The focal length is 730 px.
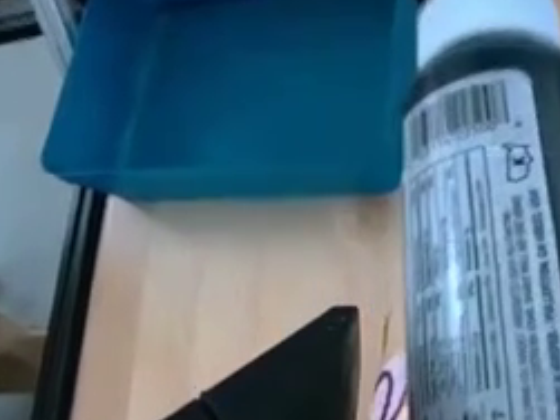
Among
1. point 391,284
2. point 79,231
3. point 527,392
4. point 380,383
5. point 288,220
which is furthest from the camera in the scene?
point 79,231

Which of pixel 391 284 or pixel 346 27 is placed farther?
pixel 346 27

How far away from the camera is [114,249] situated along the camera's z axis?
22.72 inches

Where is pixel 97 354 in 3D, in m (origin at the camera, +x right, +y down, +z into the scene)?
(-0.123, 0.101, 0.548)

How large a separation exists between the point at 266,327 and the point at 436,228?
0.40m

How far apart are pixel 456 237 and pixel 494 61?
0.095 feet

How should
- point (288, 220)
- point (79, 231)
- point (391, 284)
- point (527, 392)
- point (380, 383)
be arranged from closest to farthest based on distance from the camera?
point (527, 392), point (380, 383), point (391, 284), point (288, 220), point (79, 231)

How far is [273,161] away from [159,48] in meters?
0.16

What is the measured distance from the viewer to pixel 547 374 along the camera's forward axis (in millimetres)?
86

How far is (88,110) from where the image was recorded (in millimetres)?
571

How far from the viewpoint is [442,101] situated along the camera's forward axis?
107 mm

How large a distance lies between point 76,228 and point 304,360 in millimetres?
533

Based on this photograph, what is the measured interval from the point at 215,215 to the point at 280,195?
5.8 cm

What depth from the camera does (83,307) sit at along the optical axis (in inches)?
22.40

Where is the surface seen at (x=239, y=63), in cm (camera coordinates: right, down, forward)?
(-2.7, -11.3, 58.3)

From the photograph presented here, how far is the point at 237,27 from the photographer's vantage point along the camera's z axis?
0.60 m

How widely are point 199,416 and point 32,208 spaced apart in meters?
1.88

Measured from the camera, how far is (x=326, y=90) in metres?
0.53

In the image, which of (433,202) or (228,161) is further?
(228,161)

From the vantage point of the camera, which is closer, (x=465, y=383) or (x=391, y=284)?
(x=465, y=383)

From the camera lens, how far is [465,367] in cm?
9.1

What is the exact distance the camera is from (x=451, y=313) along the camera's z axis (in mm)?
94

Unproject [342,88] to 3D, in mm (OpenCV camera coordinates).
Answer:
(47, -88, 528)
